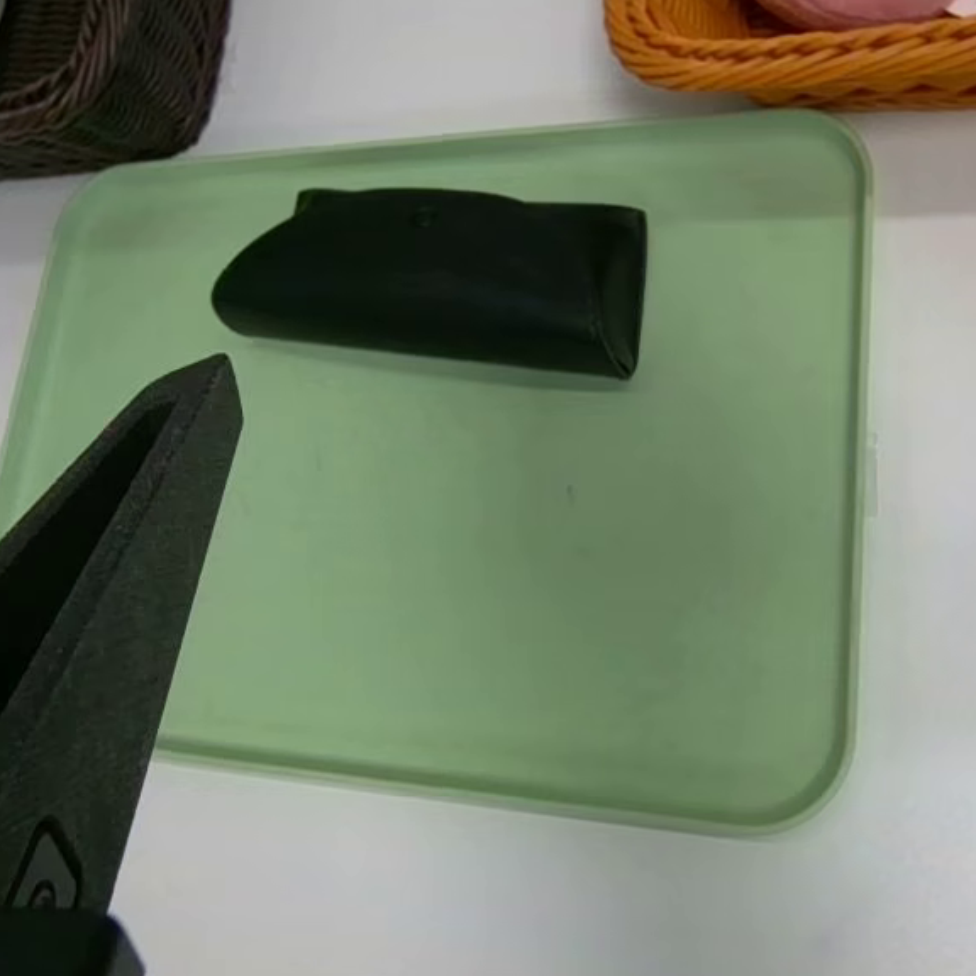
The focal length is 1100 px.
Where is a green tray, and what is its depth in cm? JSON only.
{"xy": [531, 588], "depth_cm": 41.5}
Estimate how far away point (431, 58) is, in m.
0.507
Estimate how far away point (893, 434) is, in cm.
39.2
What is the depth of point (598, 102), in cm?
47.1
